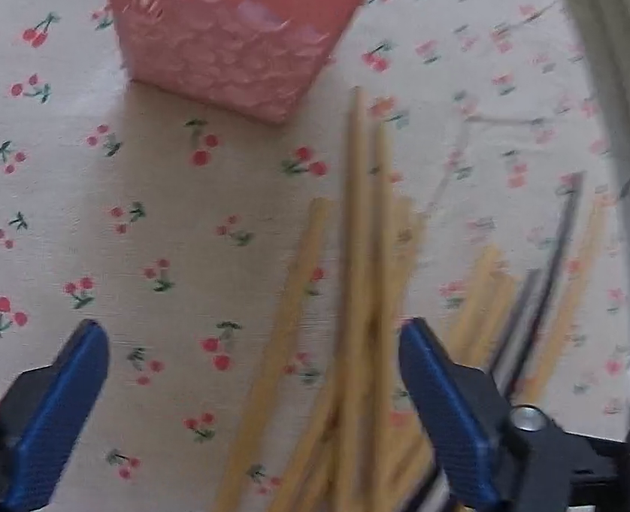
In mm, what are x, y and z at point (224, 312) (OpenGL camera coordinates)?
(-33, -21, -169)

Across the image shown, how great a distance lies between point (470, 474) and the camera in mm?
75

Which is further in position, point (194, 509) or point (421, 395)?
point (194, 509)

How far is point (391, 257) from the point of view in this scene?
0.188 meters

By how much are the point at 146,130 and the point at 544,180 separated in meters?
0.197

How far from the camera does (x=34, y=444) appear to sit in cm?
6.5

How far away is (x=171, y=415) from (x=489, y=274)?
0.148 metres

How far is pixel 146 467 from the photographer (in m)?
0.155

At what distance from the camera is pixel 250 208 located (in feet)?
0.574

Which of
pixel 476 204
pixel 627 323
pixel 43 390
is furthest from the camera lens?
pixel 627 323

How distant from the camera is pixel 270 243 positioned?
176 mm

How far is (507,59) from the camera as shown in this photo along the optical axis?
0.225 metres

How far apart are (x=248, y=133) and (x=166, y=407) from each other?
110mm

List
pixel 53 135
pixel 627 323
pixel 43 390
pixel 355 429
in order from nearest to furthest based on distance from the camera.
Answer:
pixel 43 390
pixel 53 135
pixel 355 429
pixel 627 323

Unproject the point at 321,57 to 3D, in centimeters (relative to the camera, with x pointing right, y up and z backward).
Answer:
(0.3, 5.7, -12.5)

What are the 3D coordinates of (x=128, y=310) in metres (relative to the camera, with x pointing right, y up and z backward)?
(-0.067, -0.021, -0.158)

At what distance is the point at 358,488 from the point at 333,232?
0.108 m

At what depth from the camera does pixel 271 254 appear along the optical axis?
176mm

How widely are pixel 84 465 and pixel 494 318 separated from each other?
18.4cm

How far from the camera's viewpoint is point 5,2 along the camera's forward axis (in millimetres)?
148

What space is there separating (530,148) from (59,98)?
0.226m

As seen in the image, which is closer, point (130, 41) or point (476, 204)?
point (130, 41)

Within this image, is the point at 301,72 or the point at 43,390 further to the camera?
the point at 301,72
